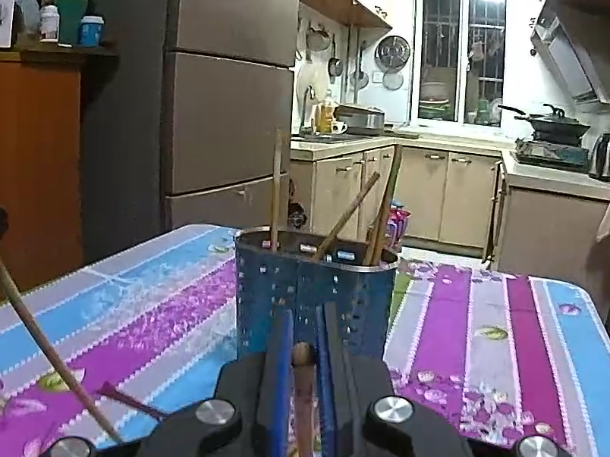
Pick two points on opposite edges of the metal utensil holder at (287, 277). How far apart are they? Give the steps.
True size ≈ 13.9 cm
Edges: (237, 290), (391, 295)
Size in pixels = √((391 - 237)² + (295 - 290)²) = 154 px
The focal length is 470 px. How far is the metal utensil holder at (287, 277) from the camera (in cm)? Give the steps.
Depth = focal length · true size / size in pixels = 470 · 13.9 / 154 = 42.4 cm
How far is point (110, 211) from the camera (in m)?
1.202
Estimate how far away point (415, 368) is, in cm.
46.7
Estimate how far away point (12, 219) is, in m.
0.927
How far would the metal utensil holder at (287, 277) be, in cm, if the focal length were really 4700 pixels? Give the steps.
Depth = focal length · true size / size in pixels = 4700 · 13.9 / 154 = 424.2 cm
